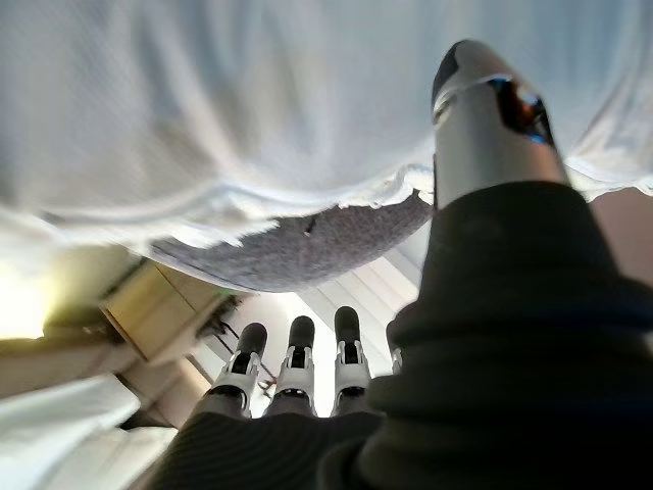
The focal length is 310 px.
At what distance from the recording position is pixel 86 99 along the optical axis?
0.104 metres

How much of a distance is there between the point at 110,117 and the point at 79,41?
0.074 feet

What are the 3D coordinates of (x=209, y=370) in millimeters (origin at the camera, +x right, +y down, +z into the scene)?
(-492, 551, 1410)

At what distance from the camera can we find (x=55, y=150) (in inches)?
4.30

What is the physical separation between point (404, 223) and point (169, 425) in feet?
4.583

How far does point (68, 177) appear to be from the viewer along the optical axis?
11.6 centimetres

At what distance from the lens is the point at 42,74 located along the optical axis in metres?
0.096

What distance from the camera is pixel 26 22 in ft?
0.291

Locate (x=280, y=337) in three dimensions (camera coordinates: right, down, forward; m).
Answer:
(-0.183, 0.421, 1.463)

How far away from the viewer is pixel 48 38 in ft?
0.304

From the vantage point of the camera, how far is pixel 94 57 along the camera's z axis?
0.325 ft

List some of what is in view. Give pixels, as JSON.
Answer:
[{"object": "cushion", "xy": [255, 103]}]

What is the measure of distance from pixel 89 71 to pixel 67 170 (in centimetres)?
3.6

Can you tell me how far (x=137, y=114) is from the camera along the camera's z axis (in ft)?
0.365

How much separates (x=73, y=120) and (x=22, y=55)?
0.068 ft
